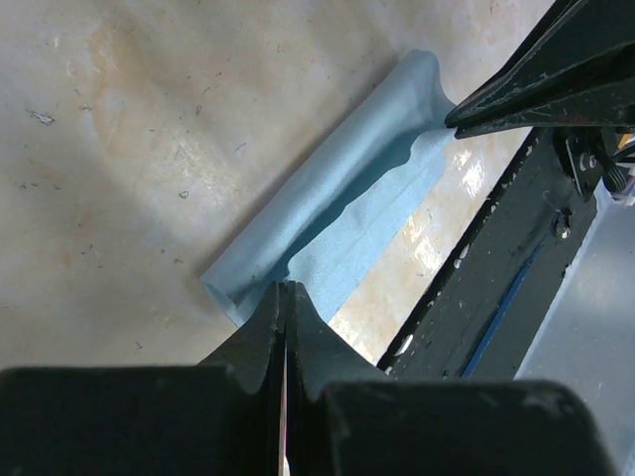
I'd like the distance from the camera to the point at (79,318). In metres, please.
0.125 m
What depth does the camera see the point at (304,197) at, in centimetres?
16.8 cm
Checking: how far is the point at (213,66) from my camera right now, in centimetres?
14.3 cm
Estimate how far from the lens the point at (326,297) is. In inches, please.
7.4 in
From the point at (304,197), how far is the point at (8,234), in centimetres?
9.9 cm
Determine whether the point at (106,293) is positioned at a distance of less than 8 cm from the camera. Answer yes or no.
no
